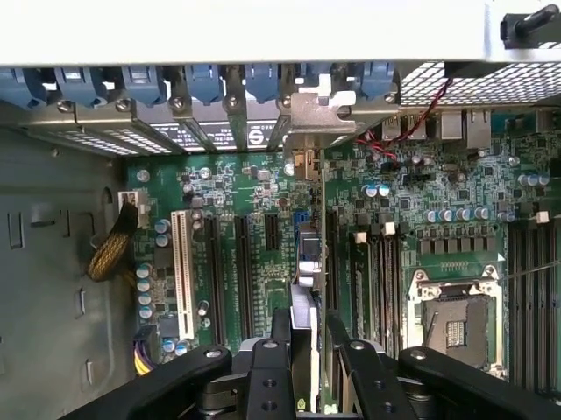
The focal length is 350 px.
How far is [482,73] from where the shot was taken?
0.379ft

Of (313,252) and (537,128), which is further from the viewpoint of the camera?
(537,128)

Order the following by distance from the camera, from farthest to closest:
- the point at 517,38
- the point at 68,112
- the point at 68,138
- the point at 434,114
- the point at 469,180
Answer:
1. the point at 469,180
2. the point at 434,114
3. the point at 68,138
4. the point at 68,112
5. the point at 517,38

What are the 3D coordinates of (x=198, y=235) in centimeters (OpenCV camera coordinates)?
(-5.6, 1.5, 23.7)

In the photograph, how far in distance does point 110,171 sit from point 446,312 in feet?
0.844

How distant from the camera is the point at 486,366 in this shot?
26.0cm

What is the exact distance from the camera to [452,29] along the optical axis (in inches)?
3.66

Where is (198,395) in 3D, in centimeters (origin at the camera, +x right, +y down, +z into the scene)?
(-2.2, 4.9, 9.3)

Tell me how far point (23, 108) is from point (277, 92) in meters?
0.089

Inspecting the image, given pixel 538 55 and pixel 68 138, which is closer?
pixel 538 55

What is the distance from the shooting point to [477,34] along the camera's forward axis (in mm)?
94

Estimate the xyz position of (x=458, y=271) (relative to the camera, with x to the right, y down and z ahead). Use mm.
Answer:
(133, 43, 256)

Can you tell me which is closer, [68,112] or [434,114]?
[68,112]

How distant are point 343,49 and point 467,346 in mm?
255

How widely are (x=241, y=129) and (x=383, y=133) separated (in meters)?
0.112

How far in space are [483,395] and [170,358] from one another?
0.674 feet

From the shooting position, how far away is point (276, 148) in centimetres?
23.6

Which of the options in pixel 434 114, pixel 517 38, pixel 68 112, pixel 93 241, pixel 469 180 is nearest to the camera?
pixel 517 38

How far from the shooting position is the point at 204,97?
12.2 centimetres

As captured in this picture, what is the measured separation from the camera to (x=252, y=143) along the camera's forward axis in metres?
0.210

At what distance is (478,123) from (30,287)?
0.852 ft

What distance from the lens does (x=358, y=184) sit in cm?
24.7

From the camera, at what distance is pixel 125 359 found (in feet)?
0.740
